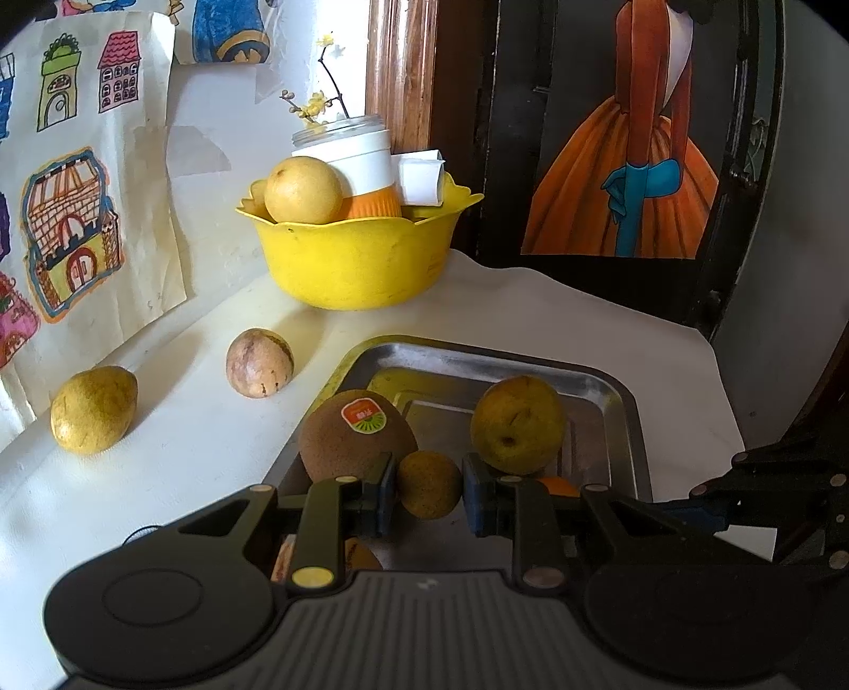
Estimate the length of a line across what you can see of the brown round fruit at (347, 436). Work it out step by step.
Physical span: about 5.4 cm
Endpoints: (301, 459), (398, 411)
Apparent span = sqrt((398 - 301)^2 + (459 - 411)^2) = 108 px
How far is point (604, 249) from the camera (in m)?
0.760
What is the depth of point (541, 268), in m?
0.750
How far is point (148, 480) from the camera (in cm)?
18.8
